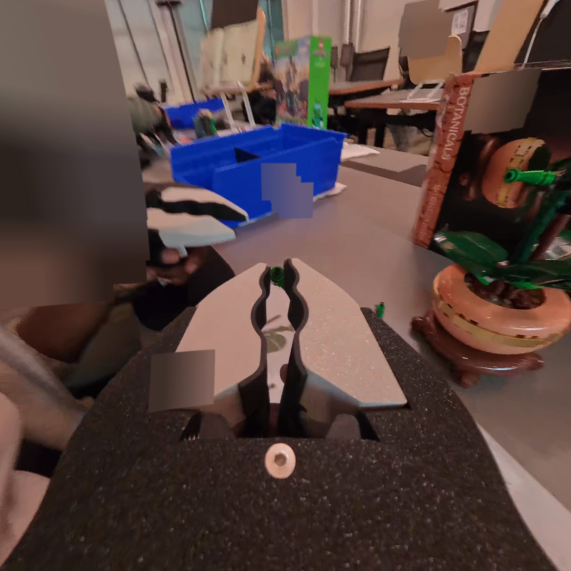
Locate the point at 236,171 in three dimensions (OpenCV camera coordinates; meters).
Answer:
(-0.076, -0.175, 0.388)

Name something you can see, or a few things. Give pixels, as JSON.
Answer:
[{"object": "blue bin", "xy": [257, 165]}]

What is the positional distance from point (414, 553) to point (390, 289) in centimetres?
28.5

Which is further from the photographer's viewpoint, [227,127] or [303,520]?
[227,127]

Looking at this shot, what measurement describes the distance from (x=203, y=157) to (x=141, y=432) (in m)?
0.591

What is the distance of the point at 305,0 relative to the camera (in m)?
4.769

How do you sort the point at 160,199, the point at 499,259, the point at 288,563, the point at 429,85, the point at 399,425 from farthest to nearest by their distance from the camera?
the point at 429,85 > the point at 160,199 > the point at 499,259 > the point at 399,425 > the point at 288,563

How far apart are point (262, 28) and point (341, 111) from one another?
1.990 m

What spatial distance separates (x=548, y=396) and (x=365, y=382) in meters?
0.227

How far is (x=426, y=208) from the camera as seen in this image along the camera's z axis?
0.335m

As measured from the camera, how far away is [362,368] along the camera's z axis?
7.2 centimetres

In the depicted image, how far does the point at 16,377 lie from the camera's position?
0.768 ft

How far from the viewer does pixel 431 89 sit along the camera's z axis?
1815 millimetres

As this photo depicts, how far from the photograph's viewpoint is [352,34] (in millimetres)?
4660

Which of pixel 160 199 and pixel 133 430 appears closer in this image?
pixel 133 430

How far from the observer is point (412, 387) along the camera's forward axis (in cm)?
6.8

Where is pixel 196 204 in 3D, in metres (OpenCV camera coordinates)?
(-0.080, -0.072, 0.225)

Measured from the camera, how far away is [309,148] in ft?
1.471
